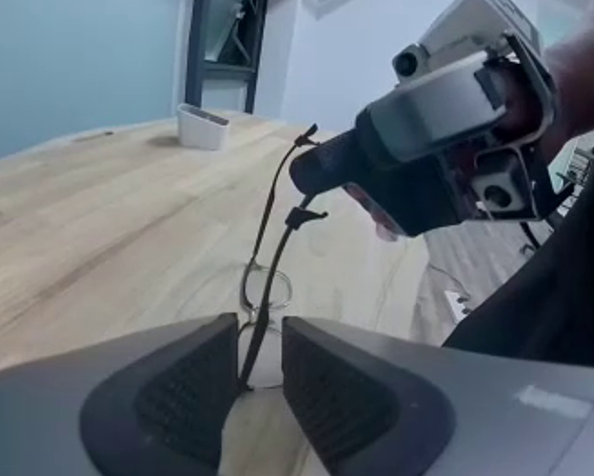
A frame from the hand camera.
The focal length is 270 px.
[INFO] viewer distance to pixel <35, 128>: 673 millimeters.
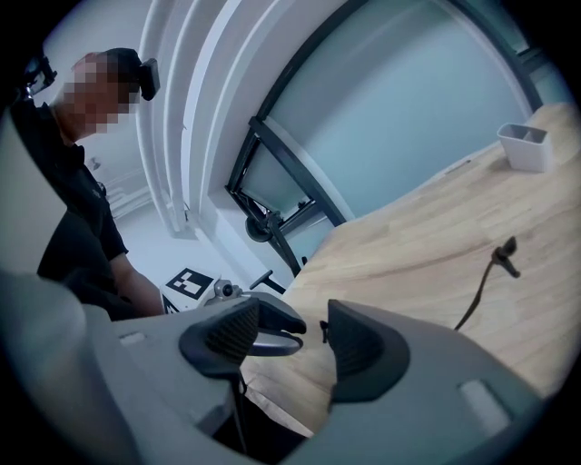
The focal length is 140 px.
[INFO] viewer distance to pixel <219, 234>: 2002 millimeters.
